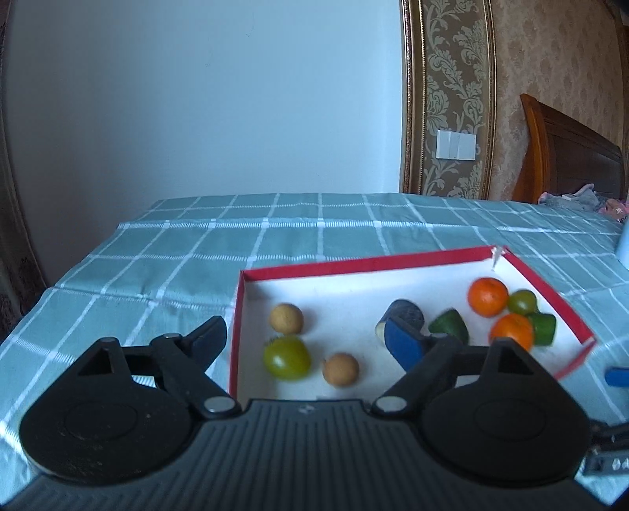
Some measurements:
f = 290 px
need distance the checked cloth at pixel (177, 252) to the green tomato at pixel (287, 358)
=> 26.9 cm
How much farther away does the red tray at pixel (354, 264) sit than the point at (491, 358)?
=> 21.4 cm
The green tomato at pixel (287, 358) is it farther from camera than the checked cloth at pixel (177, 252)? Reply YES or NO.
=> NO
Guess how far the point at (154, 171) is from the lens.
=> 69.8 cm
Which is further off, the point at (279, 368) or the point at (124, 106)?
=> The point at (124, 106)
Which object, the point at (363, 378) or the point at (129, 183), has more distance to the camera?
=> The point at (129, 183)
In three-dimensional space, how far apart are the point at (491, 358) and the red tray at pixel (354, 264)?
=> 21.5 cm
